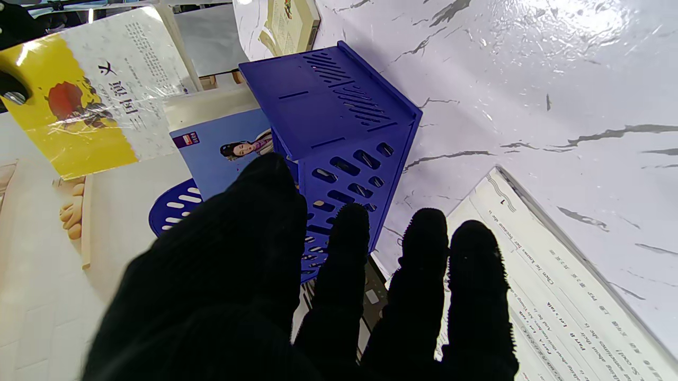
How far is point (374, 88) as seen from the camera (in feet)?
0.960

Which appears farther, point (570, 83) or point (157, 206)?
point (157, 206)

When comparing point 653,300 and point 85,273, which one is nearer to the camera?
point 653,300

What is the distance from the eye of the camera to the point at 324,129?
0.253 metres

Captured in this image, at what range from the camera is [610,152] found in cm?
14.5

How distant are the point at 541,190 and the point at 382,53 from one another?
0.191 meters

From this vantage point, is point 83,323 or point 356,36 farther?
point 83,323

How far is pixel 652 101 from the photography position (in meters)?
0.125

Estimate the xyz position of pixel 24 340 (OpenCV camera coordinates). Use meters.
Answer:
(-0.571, 0.265, 0.530)

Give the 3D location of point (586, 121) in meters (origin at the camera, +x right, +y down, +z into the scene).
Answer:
(0.137, -0.042, 0.151)

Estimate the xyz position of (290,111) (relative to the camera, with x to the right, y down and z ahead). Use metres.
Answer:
(-0.034, -0.082, 0.269)

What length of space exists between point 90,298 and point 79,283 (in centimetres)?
5.2

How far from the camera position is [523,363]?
0.801 feet

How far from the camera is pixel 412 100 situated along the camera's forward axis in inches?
10.61

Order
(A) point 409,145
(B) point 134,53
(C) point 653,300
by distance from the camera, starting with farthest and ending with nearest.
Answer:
(B) point 134,53 → (A) point 409,145 → (C) point 653,300

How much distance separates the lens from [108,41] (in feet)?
1.049

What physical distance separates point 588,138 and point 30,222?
1.039 meters

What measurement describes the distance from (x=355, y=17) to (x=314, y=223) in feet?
0.739

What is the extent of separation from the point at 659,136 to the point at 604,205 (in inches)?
1.70

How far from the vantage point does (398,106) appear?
0.904ft

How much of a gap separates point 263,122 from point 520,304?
0.949ft

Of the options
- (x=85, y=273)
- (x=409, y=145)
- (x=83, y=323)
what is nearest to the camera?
(x=409, y=145)

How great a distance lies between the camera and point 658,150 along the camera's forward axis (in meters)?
0.129
